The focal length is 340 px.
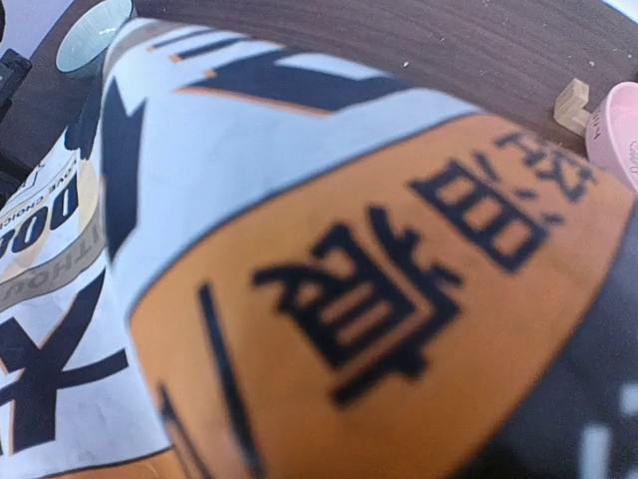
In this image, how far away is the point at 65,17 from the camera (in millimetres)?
374

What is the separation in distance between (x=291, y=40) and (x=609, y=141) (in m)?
0.300

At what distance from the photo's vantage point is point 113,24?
29.1 centimetres

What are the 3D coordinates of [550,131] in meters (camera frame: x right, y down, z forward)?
(0.205, -0.096, 0.249)

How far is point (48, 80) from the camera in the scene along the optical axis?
34.0cm

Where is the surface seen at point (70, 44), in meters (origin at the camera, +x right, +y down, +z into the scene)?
(-0.299, -0.227, 0.274)

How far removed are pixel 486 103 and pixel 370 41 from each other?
4.86 inches

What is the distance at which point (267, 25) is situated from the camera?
30.1 centimetres

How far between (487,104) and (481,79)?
0.028 metres

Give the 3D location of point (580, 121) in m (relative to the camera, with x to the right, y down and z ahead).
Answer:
(0.228, -0.103, 0.229)

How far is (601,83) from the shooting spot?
253 mm

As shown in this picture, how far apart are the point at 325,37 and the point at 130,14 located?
0.689 feet

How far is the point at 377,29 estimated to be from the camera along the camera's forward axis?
28.7 cm

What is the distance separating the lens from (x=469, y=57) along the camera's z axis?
0.271m

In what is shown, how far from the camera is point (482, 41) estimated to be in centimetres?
27.3

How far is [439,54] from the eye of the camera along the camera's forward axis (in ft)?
0.900
